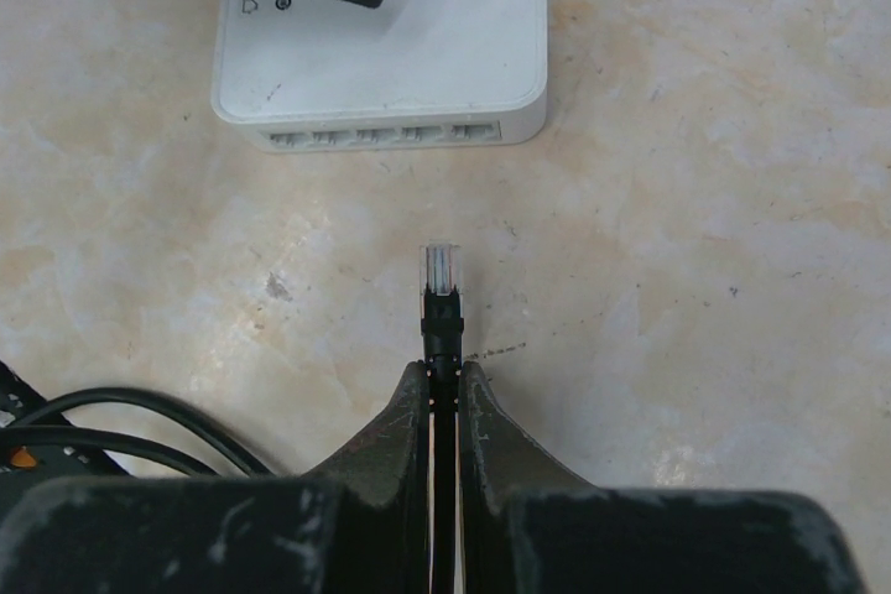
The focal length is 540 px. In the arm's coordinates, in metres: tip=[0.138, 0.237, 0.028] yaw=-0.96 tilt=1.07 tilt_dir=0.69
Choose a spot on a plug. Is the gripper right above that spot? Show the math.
Plug: pixel (441, 271)
Where the gripper would land: (459, 377)
Error right in the image: about -0.002 m
Error up in the image: about 0.027 m
Image right, in the arm's axes = (cos(yaw), sin(yaw)) = (cos(-0.96), sin(-0.96)) = (0.574, -0.819)
Image up, in the arm's axes = (-sin(yaw), cos(yaw)) = (0.819, 0.574)
Move = error right * image right + error up * image up = -0.002 * (0.574, -0.819) + 0.027 * (0.819, 0.574) = (0.021, 0.017) m
Goal = tip + move = (0.138, 0.237) + (0.021, 0.017) = (0.159, 0.254) m
Distance to move = sqrt(0.021^2 + 0.017^2) = 0.027 m
Lined up (within 0.02 m)? 0.027 >= 0.02, so no
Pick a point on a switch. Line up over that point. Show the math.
Switch: pixel (379, 63)
Where the gripper would land: (459, 377)
Error right in the image: about -0.020 m
Error up in the image: about 0.091 m
Image right, in the arm's axes = (cos(yaw), sin(yaw)) = (cos(-0.96), sin(-0.96)) = (0.574, -0.819)
Image up, in the arm's axes = (-sin(yaw), cos(yaw)) = (0.819, 0.574)
Move = error right * image right + error up * image up = -0.020 * (0.574, -0.819) + 0.091 * (0.819, 0.574) = (0.063, 0.069) m
Goal = tip + move = (0.138, 0.237) + (0.063, 0.069) = (0.201, 0.306) m
Distance to move = sqrt(0.063^2 + 0.069^2) = 0.093 m
Already lined up (within 0.02 m)? 0.093 >= 0.02, so no
